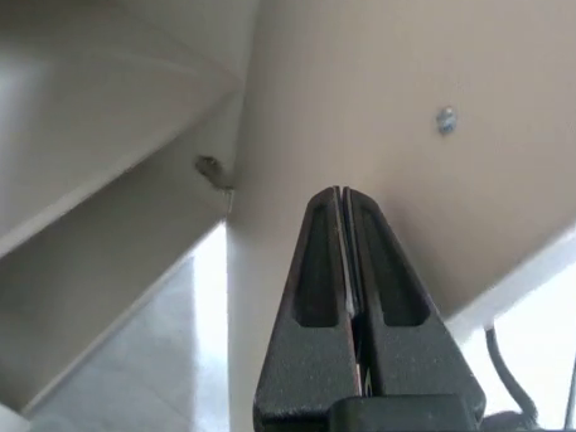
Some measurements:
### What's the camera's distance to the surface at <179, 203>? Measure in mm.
about 675 mm

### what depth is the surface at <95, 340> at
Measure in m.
about 0.544 m

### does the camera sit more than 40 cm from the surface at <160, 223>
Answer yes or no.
yes

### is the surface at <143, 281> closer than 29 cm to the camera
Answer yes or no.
no

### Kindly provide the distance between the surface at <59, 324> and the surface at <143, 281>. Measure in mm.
about 115 mm

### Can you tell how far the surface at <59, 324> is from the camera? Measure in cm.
about 54.3 cm

